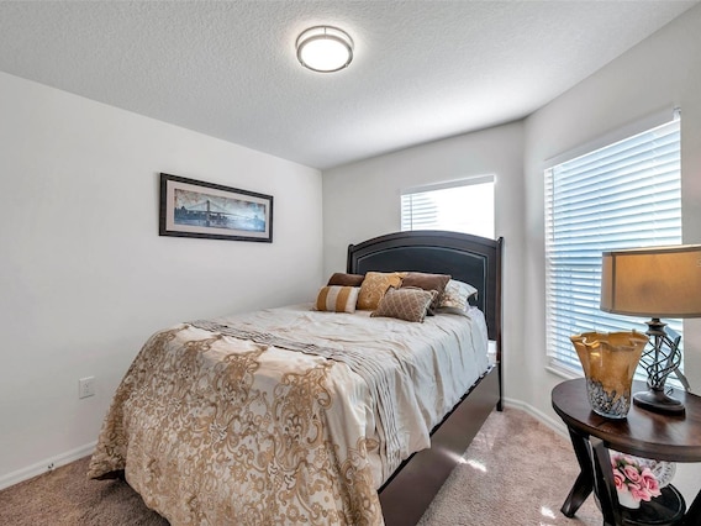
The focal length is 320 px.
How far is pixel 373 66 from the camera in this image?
190cm

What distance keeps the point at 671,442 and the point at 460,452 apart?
1.10 meters

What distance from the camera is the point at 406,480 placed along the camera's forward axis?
135cm

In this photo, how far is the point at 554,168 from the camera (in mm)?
2401

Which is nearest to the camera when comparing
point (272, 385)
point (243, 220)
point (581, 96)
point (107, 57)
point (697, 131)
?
point (272, 385)

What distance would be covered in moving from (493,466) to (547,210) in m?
1.81

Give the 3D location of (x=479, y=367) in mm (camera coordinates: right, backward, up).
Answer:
(943, -2365, -764)

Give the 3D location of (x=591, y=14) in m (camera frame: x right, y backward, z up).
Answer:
(1.14, -1.54, 1.18)

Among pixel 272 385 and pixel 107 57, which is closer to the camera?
pixel 272 385

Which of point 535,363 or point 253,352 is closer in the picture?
point 253,352

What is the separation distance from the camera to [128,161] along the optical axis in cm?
240

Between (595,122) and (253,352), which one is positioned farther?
(595,122)

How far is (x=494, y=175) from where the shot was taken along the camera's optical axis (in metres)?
2.84

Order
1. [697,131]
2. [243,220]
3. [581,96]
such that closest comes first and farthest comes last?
[697,131] → [581,96] → [243,220]

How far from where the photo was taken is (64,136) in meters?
2.10

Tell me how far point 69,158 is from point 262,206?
1544mm

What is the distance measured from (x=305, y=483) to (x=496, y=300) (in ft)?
7.46

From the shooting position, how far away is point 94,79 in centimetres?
198

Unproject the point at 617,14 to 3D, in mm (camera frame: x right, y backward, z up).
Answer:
(1274, -1552, 1187)

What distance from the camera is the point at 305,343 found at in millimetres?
1603

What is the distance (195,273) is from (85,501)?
64.2 inches

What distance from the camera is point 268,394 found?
122cm

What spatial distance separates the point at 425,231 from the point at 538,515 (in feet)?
7.29
